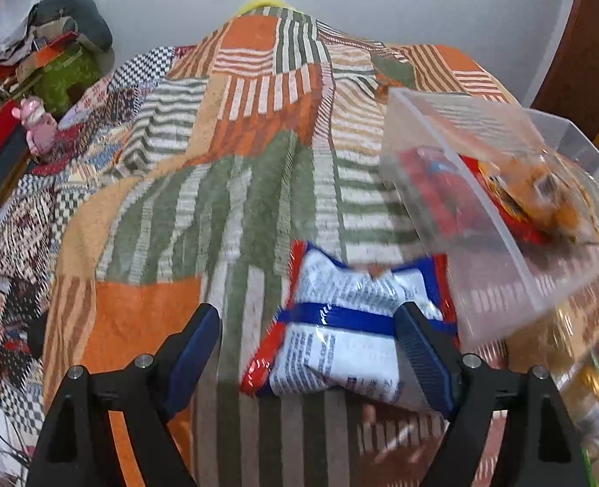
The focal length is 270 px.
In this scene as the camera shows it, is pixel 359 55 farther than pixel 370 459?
Yes

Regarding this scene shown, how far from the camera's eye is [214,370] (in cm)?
11.5

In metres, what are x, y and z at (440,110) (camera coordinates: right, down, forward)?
(0.104, -0.098, 0.159)

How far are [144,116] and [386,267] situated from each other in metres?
0.393

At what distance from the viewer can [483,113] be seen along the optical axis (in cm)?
16.1

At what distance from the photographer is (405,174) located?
17.0cm

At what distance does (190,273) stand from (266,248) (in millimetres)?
57

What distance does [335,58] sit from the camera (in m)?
0.388

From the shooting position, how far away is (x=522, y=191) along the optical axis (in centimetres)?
13.3

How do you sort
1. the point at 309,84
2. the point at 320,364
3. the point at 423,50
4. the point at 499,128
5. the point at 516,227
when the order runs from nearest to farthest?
the point at 320,364 → the point at 516,227 → the point at 499,128 → the point at 309,84 → the point at 423,50

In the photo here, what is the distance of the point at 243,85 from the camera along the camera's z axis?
1.311ft

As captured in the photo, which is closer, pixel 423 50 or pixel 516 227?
pixel 516 227

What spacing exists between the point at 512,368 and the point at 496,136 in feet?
0.650

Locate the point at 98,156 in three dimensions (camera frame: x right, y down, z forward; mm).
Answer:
(-430, -179, 424)

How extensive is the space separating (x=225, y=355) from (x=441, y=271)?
0.394ft

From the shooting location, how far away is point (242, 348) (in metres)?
0.128

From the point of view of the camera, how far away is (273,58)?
1.377 ft

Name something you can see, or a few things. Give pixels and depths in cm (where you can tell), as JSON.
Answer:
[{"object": "red snack bag", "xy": [502, 198], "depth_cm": 14.9}, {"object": "clear plastic bin", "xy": [498, 259]}]
